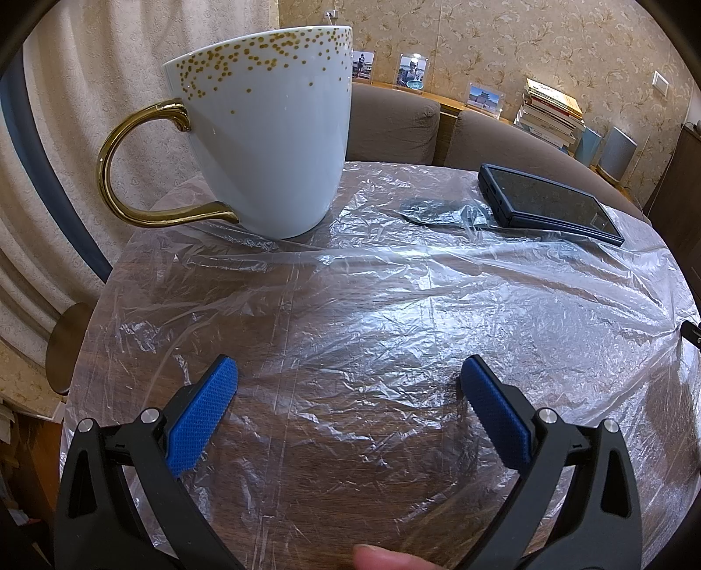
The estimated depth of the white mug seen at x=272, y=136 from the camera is 9.4 cm.
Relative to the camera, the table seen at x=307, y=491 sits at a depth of 8.5 cm.
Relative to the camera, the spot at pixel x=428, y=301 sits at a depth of 13.4 cm.
